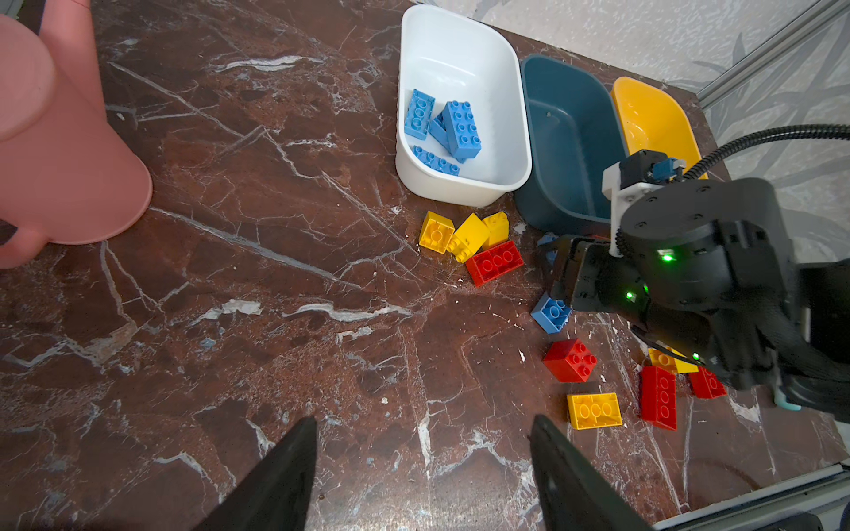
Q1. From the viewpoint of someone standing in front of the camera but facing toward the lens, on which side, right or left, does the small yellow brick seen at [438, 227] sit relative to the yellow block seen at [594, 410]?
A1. right

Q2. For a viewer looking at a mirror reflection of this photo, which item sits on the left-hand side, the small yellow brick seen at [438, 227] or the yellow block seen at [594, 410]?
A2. the yellow block

